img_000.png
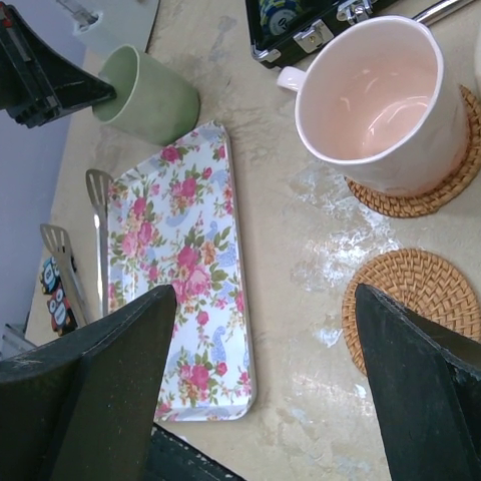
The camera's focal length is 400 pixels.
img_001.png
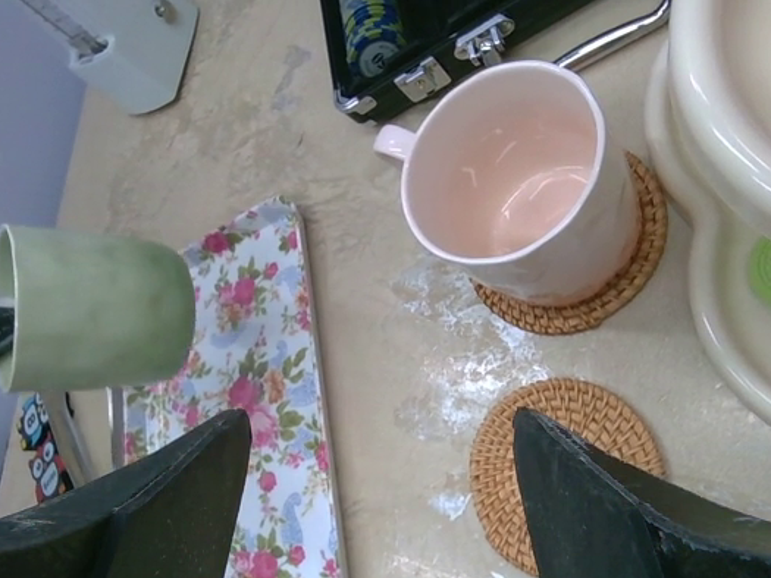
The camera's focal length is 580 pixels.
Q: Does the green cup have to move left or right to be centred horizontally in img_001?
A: Right
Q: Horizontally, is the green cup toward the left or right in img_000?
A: Left
